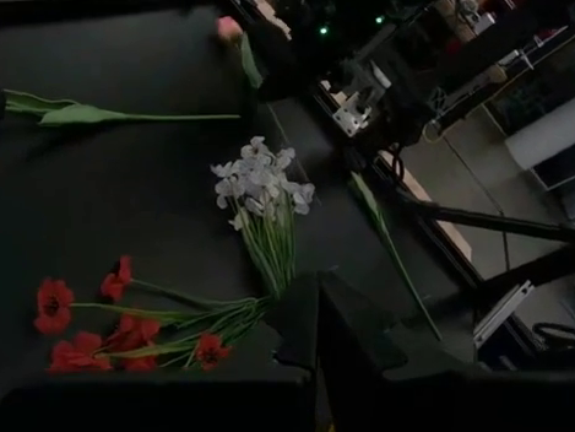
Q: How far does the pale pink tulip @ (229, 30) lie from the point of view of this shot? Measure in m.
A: Roughly 0.630 m.
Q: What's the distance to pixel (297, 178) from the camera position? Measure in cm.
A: Roughly 56.6 cm from the viewpoint.
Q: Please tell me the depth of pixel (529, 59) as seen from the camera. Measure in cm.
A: It's roughly 409.3 cm from the lens.
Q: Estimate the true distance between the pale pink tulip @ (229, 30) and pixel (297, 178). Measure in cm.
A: Best guess: 27.2 cm.
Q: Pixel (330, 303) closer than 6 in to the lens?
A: yes
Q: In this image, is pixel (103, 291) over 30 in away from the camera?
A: no
